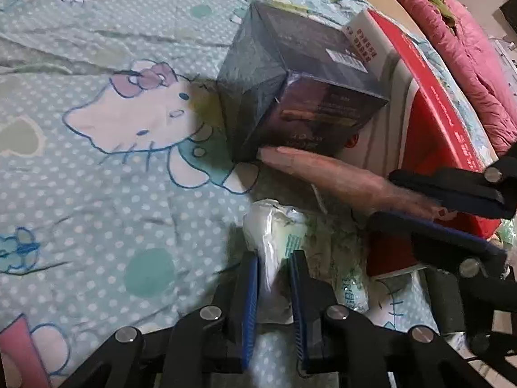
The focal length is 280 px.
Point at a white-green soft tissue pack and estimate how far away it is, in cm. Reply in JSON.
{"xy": [278, 248], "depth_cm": 12.1}
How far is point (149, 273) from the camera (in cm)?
10.5
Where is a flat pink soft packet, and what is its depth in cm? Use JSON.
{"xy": [336, 176], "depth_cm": 12.9}
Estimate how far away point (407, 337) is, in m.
0.066
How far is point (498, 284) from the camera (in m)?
0.069
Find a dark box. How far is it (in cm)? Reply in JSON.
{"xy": [300, 90], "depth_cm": 12.4}
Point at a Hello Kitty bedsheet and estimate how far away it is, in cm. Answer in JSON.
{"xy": [75, 126], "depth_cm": 10.9}
